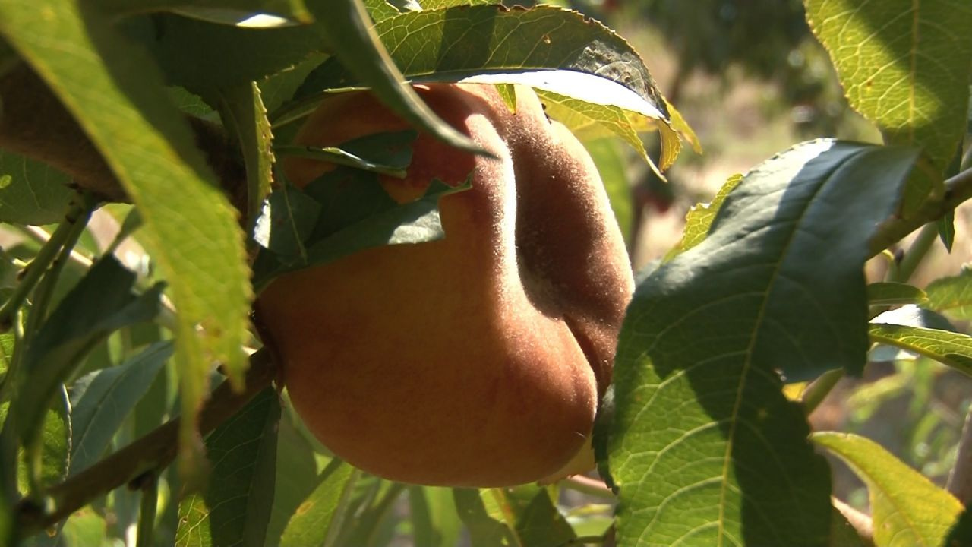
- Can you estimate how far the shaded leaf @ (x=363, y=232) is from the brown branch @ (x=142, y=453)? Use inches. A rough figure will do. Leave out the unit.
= 2
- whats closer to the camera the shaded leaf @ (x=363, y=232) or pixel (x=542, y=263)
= shaded leaf @ (x=363, y=232)
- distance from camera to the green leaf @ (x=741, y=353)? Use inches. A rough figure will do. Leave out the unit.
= 12
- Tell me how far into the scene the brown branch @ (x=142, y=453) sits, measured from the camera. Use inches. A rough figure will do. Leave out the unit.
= 12
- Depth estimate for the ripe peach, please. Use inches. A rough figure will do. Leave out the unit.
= 12
